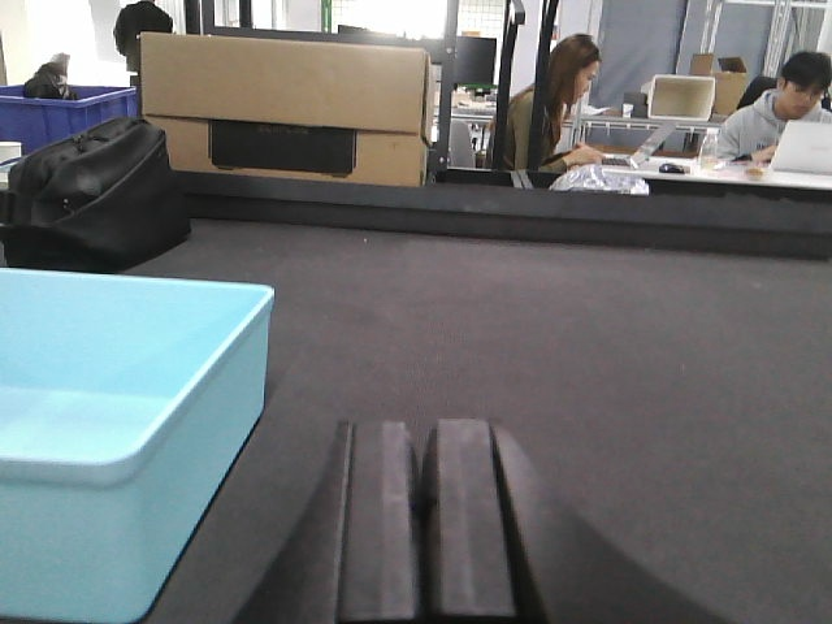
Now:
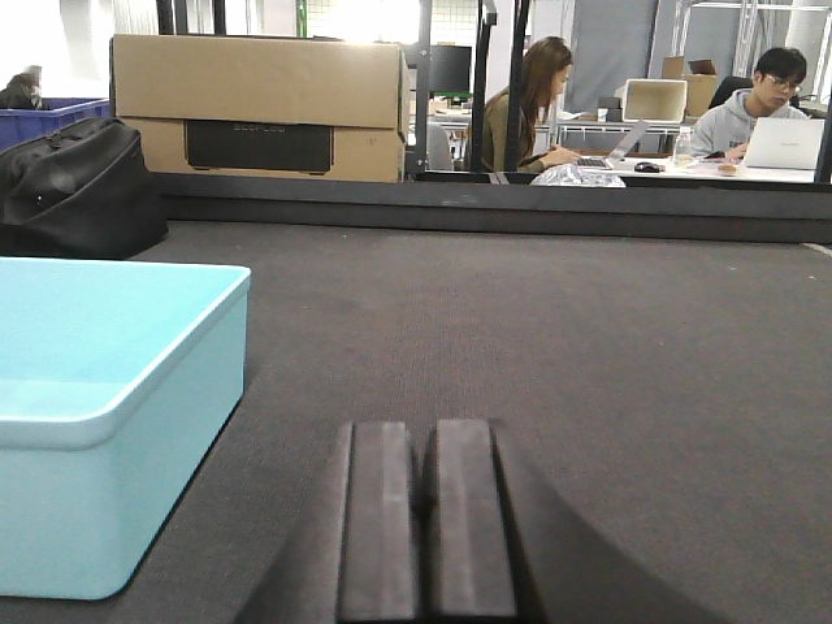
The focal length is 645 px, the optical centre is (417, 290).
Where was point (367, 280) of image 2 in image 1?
[387, 288]
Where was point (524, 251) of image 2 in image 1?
[545, 261]
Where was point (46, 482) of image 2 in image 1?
[72, 516]
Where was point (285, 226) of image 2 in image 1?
[306, 228]
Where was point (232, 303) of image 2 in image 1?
[255, 324]
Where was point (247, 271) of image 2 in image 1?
[271, 290]
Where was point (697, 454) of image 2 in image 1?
[717, 489]
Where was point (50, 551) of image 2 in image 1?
[74, 581]
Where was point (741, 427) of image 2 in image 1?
[763, 460]
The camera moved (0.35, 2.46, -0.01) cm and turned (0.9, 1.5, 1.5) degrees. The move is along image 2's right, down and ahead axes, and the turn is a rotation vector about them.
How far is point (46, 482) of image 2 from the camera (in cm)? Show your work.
Match in image 1: (72, 516)
Lens distortion: small
Corrected for the turn = (72, 516) rotated by (-0.9, -1.5, -1.5) degrees = (54, 540)
Parallax in y = 540 - 482 = 58 px
Pixels from centre = 540 - 290 = 250 px
Depth = (focal length * move down - pixels from centre * move ahead) / parallax = (645 * 2.46 - 250 * (-0.01)) / 58 = (1586.7 - (-2.5)) / 58 = 1589.2 / 58 = 27.4 cm
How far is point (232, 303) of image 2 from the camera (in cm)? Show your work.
Match in image 1: (255, 324)
Lens distortion: small
Corrected for the turn = (255, 324) rotated by (-0.9, -1.5, -1.5) degrees = (238, 339)
Parallax in y = 339 - 303 = 36 px
Pixels from centre = 339 - 290 = 49 px
Depth = (focal length * move down - pixels from centre * move ahead) / parallax = (645 * 2.46 - 49 * (-0.01)) / 36 = (1586.7 - (-0.49)) / 36 = 1587.19 / 36 = 44.1 cm
